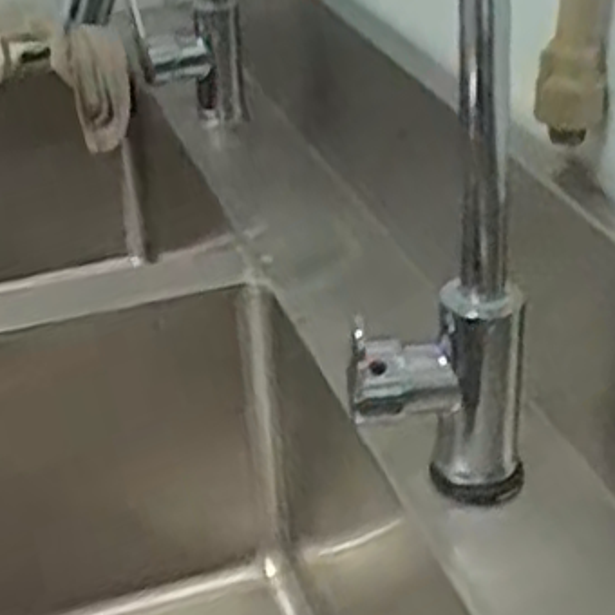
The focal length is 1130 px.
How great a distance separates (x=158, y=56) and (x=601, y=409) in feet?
1.818

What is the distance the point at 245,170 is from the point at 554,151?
639mm

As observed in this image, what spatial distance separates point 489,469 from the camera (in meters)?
0.611

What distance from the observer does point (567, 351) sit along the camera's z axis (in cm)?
75.3

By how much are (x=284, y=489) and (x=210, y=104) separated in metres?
0.386

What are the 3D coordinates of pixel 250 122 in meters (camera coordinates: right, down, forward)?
(-0.059, -0.191, 1.159)

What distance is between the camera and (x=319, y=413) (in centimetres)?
91.3

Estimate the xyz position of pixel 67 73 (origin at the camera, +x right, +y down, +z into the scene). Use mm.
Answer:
(-288, -282, 1365)

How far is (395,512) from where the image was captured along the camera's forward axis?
94.8cm

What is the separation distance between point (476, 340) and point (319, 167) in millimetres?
387

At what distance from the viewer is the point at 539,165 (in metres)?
0.607

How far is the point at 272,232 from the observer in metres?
0.912

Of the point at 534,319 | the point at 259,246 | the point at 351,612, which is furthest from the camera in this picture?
the point at 351,612

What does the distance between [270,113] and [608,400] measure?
0.598m

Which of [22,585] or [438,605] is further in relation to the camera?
[22,585]

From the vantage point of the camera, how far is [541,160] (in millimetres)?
608

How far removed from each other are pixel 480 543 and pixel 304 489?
378mm

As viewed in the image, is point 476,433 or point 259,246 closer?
point 476,433

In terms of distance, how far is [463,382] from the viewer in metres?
0.587

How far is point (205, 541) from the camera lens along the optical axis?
3.986 feet

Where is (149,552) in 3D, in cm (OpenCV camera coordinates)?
(-16.9, 26.2, 123.7)

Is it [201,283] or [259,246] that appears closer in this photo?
[201,283]

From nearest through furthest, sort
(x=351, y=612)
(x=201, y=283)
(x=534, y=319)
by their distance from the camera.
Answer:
(x=534, y=319), (x=201, y=283), (x=351, y=612)
